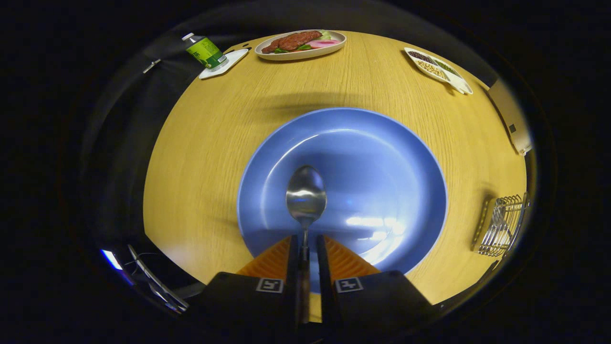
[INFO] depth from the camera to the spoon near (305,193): 0.151 m.
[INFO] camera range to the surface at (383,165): 0.153 m.
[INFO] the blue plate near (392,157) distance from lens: 0.152 m.
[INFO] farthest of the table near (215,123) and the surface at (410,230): The table near (215,123).
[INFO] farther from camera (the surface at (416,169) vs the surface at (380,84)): The surface at (380,84).
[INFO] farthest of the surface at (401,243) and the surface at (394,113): The surface at (394,113).
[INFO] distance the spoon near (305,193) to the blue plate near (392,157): 0.103 m.
